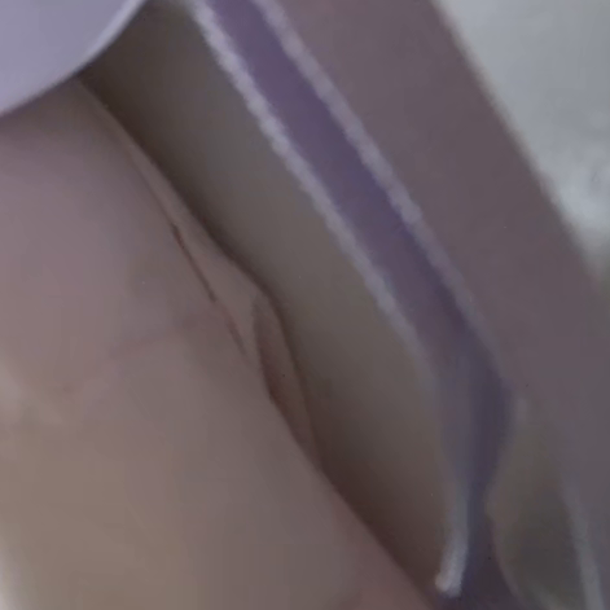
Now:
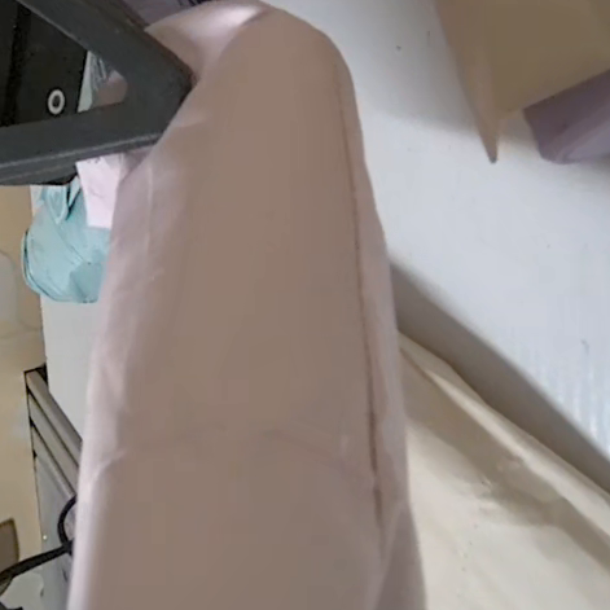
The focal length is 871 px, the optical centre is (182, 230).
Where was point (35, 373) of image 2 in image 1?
out of view
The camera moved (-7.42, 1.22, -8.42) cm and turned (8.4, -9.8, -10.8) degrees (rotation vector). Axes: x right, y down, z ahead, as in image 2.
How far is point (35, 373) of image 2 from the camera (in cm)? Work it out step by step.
Match in image 1: out of view, so can't triangulate
Depth ≈ 80.1 cm
